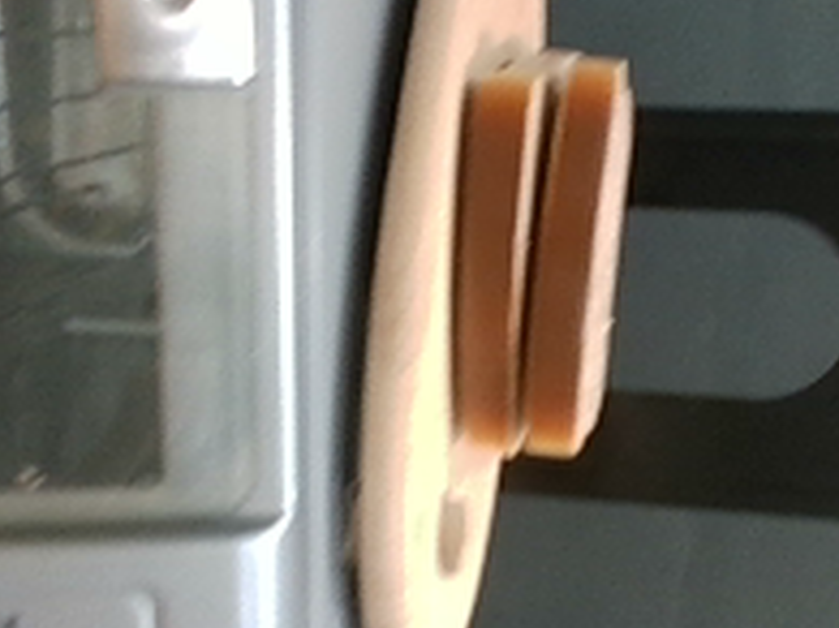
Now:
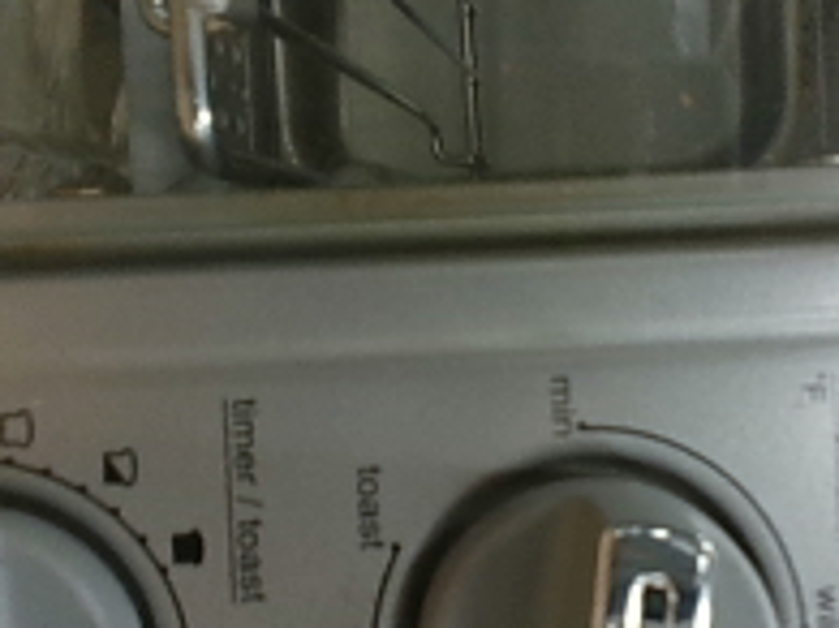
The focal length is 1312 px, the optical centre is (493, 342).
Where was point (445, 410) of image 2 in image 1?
out of view
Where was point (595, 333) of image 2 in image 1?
out of view
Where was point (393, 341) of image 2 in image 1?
out of view
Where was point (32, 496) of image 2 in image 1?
out of view
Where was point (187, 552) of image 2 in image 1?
out of view
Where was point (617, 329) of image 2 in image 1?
out of view
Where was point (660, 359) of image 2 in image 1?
out of view
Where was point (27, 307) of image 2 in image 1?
out of view
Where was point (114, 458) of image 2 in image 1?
out of view
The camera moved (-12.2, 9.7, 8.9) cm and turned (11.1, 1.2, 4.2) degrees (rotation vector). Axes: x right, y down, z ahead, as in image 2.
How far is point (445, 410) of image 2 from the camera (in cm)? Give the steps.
Match in image 1: out of view, so can't triangulate
Depth by eye ≈ 13.0 cm
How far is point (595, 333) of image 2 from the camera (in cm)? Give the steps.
Match in image 1: out of view, so can't triangulate
Depth by eye ≈ 13.1 cm
